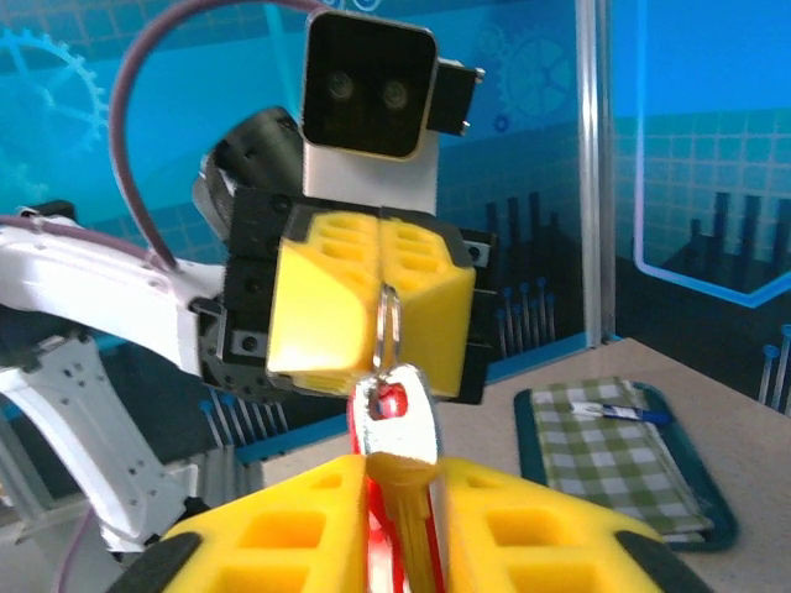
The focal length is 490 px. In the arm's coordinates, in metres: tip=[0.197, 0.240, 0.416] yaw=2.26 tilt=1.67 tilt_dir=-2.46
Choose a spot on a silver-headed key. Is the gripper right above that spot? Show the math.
Silver-headed key: at (401, 414)
Spot straight below the gripper: (404, 481)
Error right in the picture ≈ 0.001 m
Error up in the picture ≈ 0.002 m
Picture right, in the arm's axes = (cos(yaw), sin(yaw)) = (cos(2.26), sin(2.26)) = (-0.636, 0.772)
Picture up, in the arm's axes = (-sin(yaw), cos(yaw)) = (-0.772, -0.636)
Move = error right * picture right + error up * picture up = 0.001 * (-0.636, 0.772) + 0.002 * (-0.772, -0.636) = (-0.002, -0.001) m
Goal = tip + move = (0.197, 0.240) + (-0.002, -0.001) = (0.195, 0.239) m
Length of the move = sqrt((-0.002)^2 + (-0.001)^2) = 0.002 m
Lined up (within 0.02 m)? 0.002 < 0.02, so yes
